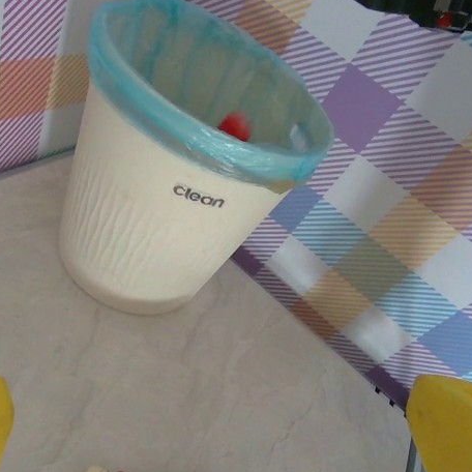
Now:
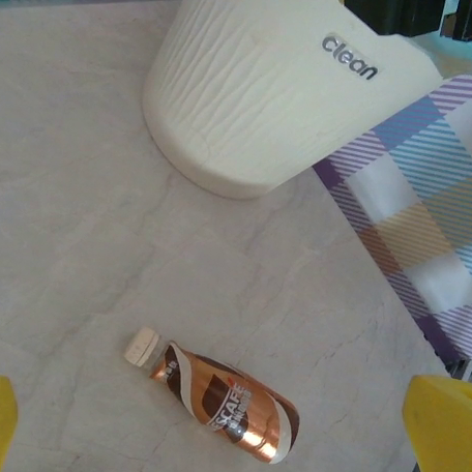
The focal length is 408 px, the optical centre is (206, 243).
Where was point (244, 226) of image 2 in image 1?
[176, 336]
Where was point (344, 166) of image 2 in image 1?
[260, 252]
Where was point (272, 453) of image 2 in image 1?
out of view
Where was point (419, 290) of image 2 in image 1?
[359, 345]
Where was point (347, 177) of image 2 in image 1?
[266, 261]
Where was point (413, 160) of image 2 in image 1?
[313, 236]
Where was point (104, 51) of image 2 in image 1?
[19, 216]
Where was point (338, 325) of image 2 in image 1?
[287, 404]
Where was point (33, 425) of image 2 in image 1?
out of view
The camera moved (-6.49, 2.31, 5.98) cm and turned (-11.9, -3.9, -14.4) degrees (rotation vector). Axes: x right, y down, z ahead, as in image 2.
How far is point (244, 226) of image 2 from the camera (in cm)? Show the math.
In image 1: (176, 336)
Lens distortion: small
With the camera's turn undone = (176, 336) rotated by (11.9, 3.9, 14.4) degrees = (193, 244)
Shift in x = 193 − 244 = -51 px
Pixels from centre = 193 − 206 = -13 px
Depth = (focal length × move right − pixels from centre × move ahead) / shift = (408 × (-6.49) − (-13) × 5.98) / (-51) = (-2647.92 − (-77.74)) / (-51) = -2570.18 / (-51) = 50.4 cm
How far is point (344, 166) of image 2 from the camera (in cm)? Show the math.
In image 1: (260, 252)
Lens distortion: small
With the camera's turn undone = (260, 252) rotated by (11.9, 3.9, 14.4) degrees = (296, 184)
Shift in x = 296 − 344 = -48 px
Pixels from centre = 296 − 206 = 90 px
Depth = (focal length × move right − pixels from centre × move ahead) / shift = (408 × (-6.49) − 90 × 5.98) / (-48) = (-2647.92 − 538.2) / (-48) = -3186.12 / (-48) = 66.4 cm
